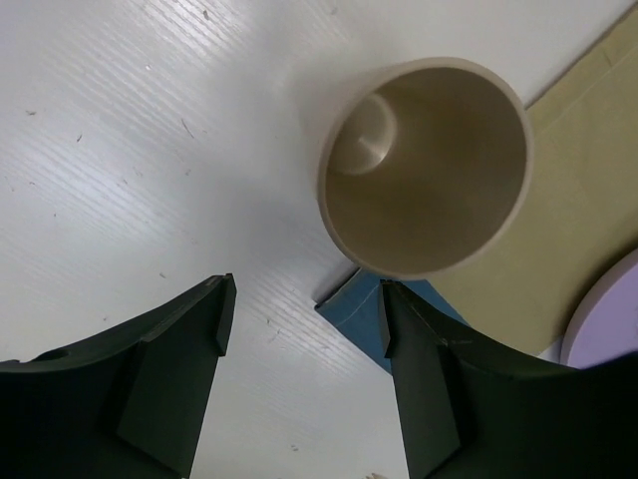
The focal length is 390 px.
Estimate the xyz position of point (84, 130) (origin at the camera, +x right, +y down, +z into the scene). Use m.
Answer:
(-0.123, -0.059, 0.203)

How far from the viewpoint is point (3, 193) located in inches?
8.25

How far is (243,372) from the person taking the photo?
286mm

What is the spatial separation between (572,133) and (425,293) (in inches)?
5.51

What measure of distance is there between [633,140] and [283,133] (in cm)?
23.1

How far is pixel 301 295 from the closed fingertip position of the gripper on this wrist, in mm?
118

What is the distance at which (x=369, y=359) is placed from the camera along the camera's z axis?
0.30 meters

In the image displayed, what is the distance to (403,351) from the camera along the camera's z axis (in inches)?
4.53

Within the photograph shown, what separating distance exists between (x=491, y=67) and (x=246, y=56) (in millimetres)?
138

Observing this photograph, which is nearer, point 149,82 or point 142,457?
point 142,457

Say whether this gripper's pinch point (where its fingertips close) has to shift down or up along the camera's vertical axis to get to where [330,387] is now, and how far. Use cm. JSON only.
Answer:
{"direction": "down", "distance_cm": 9.6}

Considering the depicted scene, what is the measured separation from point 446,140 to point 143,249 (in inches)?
7.14

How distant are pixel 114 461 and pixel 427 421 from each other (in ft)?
0.22

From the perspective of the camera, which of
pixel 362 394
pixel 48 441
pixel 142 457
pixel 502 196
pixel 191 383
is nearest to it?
pixel 48 441

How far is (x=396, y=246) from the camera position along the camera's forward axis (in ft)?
0.54

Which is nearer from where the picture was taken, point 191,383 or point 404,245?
point 191,383

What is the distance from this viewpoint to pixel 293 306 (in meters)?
0.27

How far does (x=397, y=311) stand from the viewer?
12.5 cm

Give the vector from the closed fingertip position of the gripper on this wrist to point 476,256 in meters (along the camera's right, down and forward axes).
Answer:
(0.067, -0.011, 0.001)

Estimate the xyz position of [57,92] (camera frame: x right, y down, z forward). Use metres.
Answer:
(-0.131, -0.076, 0.194)

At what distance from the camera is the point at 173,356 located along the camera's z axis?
0.326 feet

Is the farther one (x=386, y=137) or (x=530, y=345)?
(x=530, y=345)

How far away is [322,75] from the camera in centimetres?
21.0

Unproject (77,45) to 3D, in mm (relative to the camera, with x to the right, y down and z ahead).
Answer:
(-117, -96, 187)

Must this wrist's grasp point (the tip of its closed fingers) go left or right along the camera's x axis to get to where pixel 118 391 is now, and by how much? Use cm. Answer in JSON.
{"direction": "left", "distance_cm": 3.2}

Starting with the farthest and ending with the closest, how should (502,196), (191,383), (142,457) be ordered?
(502,196), (191,383), (142,457)

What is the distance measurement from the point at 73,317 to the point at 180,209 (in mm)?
103
